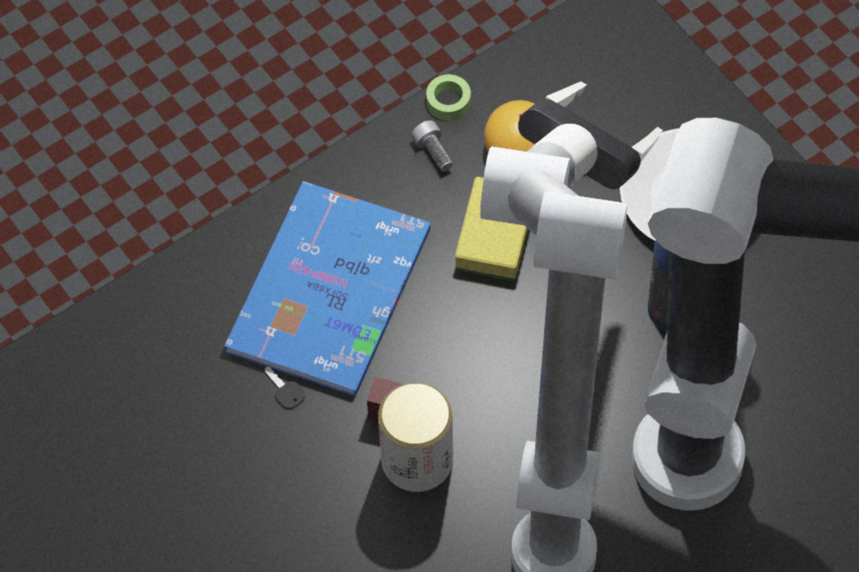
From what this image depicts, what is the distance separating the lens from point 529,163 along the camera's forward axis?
247.0cm

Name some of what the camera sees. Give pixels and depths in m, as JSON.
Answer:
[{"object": "can", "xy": [416, 436], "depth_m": 2.773}, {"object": "key", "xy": [286, 391], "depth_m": 2.920}]

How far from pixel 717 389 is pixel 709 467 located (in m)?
0.192

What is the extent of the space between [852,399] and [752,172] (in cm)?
58.7

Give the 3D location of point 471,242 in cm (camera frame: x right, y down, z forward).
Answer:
(4.4, -4.6, 297.0)

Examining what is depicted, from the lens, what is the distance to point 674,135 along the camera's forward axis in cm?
304.5

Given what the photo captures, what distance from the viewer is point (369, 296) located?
9.713 ft

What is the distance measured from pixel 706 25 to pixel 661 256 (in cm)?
131.0

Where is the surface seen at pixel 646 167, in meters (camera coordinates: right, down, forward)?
(0.236, -0.129, 3.036)

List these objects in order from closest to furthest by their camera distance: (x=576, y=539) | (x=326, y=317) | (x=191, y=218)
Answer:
(x=576, y=539)
(x=326, y=317)
(x=191, y=218)

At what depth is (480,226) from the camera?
2.979 meters

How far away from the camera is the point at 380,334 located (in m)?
2.940

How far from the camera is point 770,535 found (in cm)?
283.6

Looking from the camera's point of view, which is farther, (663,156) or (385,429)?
(663,156)

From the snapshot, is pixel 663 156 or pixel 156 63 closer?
pixel 663 156

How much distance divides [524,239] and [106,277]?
1.062 meters

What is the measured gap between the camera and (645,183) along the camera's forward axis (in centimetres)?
303.1

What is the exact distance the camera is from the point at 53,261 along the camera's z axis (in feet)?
12.830
